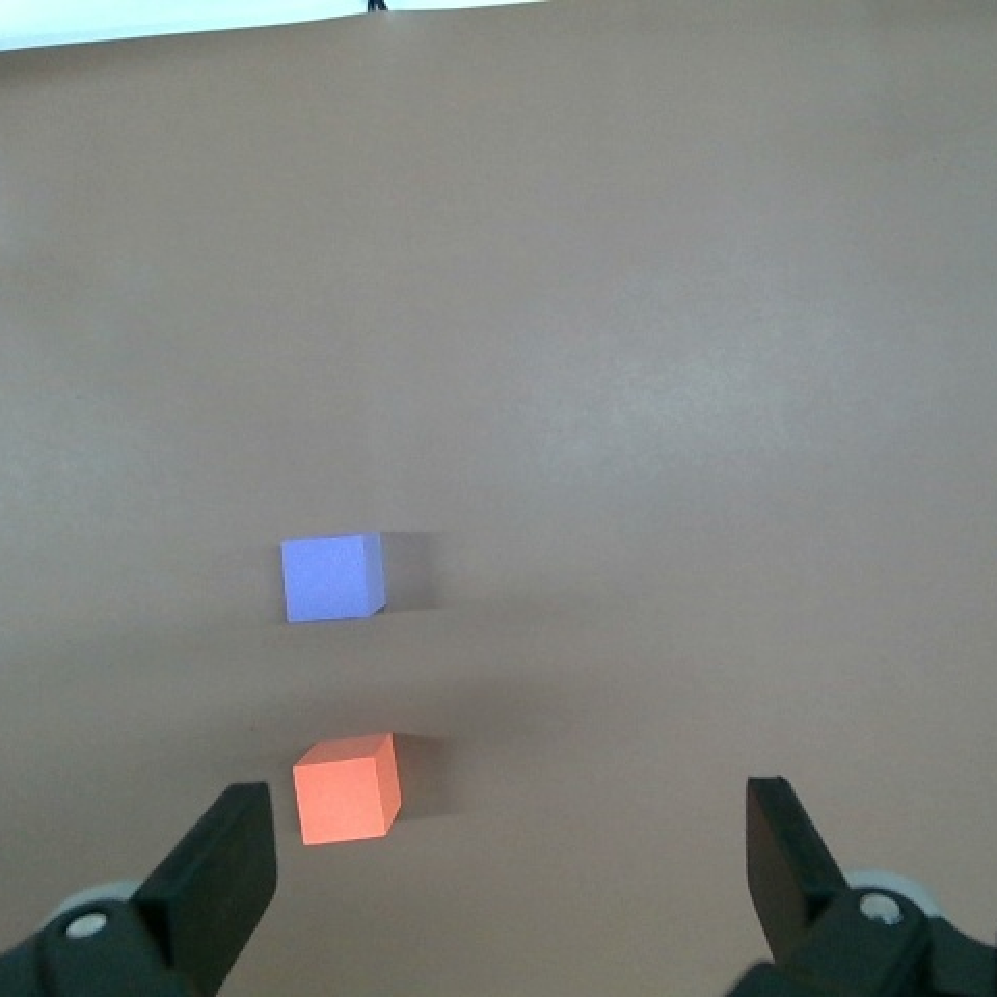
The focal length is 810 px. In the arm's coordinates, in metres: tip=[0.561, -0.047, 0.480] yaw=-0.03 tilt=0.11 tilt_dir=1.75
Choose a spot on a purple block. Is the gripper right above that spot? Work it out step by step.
Purple block: pixel (331, 580)
Spot straight below the gripper: (558, 569)
Error right in the image ≈ -0.163 m
Error up in the image ≈ -0.001 m
Image right, in the arm's axes = (cos(yaw), sin(yaw)) = (cos(-0.03), sin(-0.03)) = (1.000, -0.030)
Image up, in the arm's axes = (-sin(yaw), cos(yaw)) = (0.030, 1.000)
Move = error right × image right + error up × image up = -0.163 × (1.000, -0.030) + (-0.001) × (0.030, 1.000) = (-0.163, 0.004) m
Target = tip + move = (0.561, -0.047) + (-0.163, 0.004) = (0.398, -0.043) m
Distance to move = √((-0.163)² + 0.004²) = 0.163 m
Lined up (within 0.02 m)? 0.163 ≥ 0.02, so no
